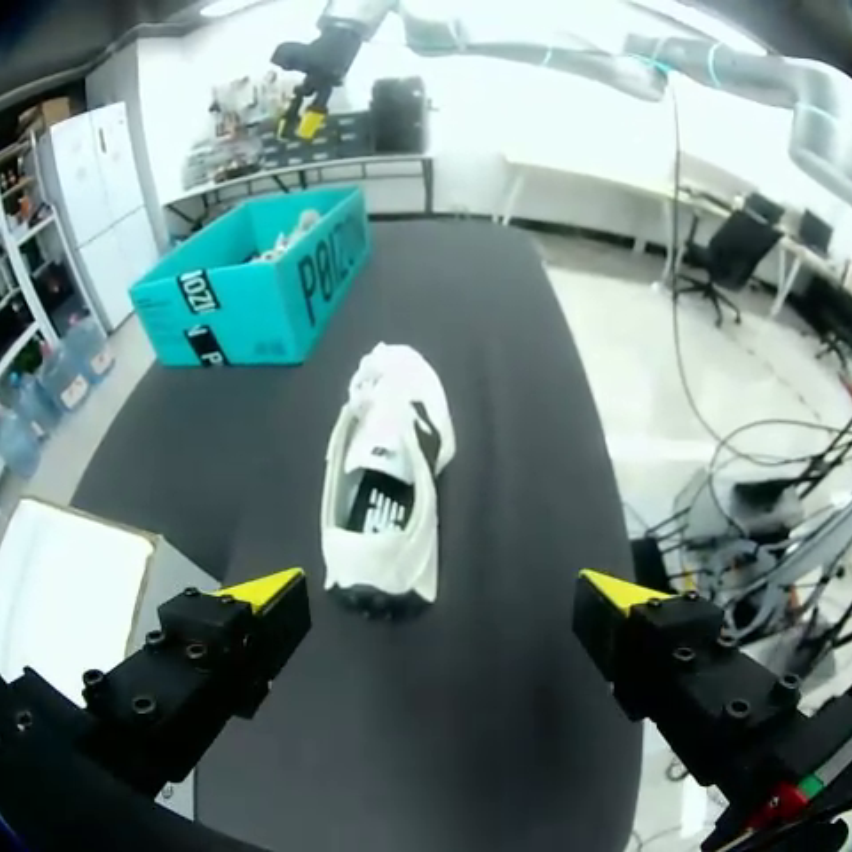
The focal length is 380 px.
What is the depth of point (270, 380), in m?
0.47
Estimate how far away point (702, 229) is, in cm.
231.0
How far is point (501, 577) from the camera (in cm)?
30.7
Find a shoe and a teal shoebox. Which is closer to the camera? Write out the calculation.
Shoe: at (394, 435), depth ≈ 30.9 cm
Teal shoebox: at (213, 306), depth ≈ 40.7 cm
Depths: 30.9 < 40.7
Closer to the camera: shoe
